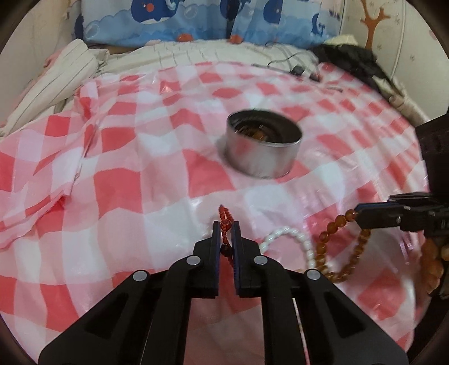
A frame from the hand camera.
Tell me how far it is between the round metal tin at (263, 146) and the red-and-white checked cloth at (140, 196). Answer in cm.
13.2 cm
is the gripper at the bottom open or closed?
it's partly open, with a gap between its fingers.
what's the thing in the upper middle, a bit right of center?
a round silver metal container
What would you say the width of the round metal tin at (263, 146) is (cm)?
8.9 cm
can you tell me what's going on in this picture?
black gripper fingers reach over a pink and white cloth with a floral border, with a round silver container and some beaded strings lying on it.
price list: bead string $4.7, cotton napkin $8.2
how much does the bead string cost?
the bead string costs $4.7.
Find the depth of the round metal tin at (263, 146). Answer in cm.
17.2 cm
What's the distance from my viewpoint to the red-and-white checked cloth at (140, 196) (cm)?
15.0 cm
